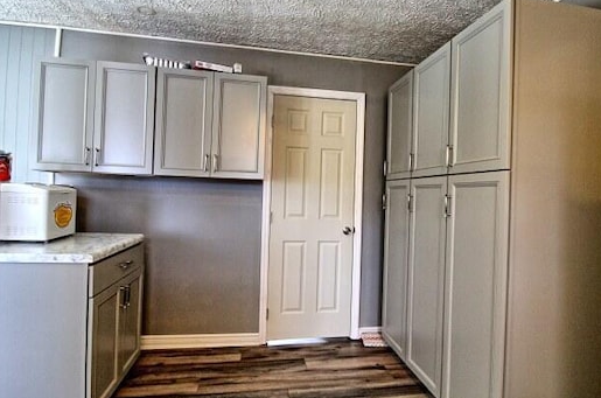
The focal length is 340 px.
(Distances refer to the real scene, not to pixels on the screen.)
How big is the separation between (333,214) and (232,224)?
85 cm

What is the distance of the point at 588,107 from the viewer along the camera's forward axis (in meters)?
1.46

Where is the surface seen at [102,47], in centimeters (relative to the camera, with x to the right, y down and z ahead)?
(-151, -116, 268)

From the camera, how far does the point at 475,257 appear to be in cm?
160

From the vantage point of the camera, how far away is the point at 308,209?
112 inches

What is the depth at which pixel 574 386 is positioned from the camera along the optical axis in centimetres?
144

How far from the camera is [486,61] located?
5.14 feet

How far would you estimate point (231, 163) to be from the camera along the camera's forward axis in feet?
8.04

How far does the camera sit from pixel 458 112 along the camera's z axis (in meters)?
1.77

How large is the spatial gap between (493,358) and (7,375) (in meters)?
2.21

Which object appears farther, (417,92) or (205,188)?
(205,188)

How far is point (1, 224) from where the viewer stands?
1.92m

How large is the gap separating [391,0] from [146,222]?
7.63 feet

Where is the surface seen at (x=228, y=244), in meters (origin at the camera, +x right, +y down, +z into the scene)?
(-0.58, 0.37, 2.76)

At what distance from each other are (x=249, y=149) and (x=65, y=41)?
163 centimetres

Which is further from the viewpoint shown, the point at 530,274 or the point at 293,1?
the point at 293,1

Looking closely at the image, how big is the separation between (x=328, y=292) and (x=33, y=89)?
2750 millimetres

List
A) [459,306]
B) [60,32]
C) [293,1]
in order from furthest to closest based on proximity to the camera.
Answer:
[60,32]
[293,1]
[459,306]

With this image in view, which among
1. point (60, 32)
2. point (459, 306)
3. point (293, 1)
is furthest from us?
point (60, 32)

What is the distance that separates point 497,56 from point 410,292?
1.50m

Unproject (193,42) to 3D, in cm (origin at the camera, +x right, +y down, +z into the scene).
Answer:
(-85, -124, 275)

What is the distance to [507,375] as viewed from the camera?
139cm

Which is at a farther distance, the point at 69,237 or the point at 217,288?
the point at 217,288
